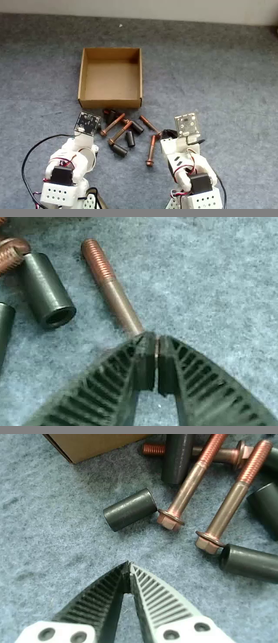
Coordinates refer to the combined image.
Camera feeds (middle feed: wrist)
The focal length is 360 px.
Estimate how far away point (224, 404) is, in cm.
9.2
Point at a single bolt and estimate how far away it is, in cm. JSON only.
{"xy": [110, 285], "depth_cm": 17.5}
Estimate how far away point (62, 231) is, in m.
0.20
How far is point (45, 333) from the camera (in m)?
0.17
